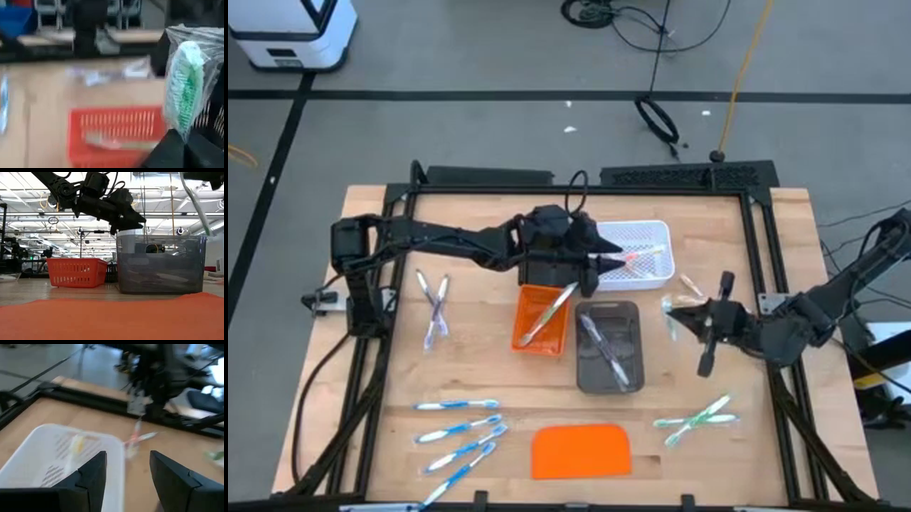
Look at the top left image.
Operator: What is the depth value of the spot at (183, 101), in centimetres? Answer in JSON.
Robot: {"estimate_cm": 10.8}
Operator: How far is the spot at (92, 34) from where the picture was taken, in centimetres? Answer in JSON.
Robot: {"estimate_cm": 70.1}
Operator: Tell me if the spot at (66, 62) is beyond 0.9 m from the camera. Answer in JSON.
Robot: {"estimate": false}
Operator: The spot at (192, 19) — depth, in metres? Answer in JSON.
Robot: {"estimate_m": 0.295}
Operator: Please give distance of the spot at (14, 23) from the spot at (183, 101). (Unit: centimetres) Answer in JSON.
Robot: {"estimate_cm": 218.0}
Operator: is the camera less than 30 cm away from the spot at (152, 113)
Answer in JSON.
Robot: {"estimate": false}
